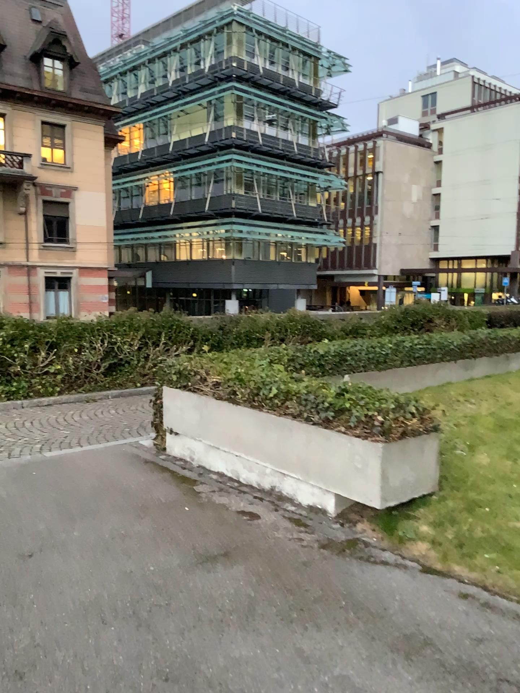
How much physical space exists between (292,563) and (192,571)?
1.84 ft

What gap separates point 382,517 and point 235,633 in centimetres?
152

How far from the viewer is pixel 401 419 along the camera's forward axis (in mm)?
3812

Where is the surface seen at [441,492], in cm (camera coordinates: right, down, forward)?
(127, 107, 400)

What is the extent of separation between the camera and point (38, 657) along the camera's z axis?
95.4 inches

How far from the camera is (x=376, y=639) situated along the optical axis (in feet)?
8.18

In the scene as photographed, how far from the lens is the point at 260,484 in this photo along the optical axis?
15.1 feet

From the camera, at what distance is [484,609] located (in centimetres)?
271

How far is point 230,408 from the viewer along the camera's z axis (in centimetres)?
481

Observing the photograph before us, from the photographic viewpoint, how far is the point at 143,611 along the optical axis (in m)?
2.75

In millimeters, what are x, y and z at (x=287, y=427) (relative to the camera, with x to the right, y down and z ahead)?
(209, 659, 4266)

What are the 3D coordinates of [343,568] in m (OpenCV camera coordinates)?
(0.47, 1.26, 3.16)

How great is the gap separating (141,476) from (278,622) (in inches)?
97.1

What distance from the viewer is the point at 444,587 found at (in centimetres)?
292

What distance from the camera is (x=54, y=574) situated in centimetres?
314
